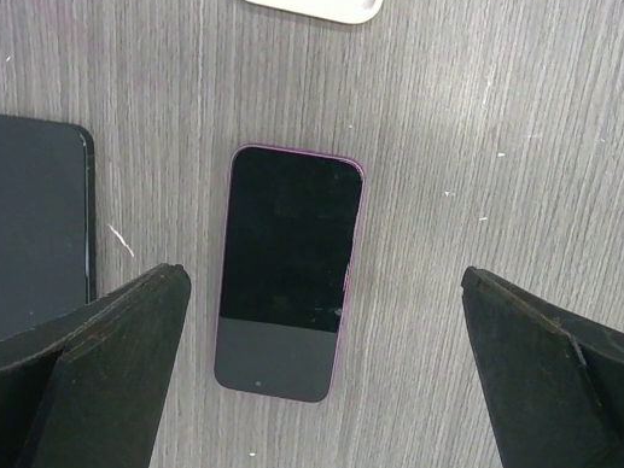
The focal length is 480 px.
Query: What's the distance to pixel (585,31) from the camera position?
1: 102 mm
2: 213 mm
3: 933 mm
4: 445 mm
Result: 2
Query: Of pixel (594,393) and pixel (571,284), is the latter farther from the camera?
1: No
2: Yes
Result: 2
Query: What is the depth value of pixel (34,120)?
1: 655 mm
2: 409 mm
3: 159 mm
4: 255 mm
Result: 4
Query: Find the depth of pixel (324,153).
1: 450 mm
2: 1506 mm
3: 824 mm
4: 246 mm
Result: 4
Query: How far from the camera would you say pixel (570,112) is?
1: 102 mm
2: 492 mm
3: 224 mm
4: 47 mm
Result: 3
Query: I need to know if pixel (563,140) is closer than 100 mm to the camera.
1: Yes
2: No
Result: 2
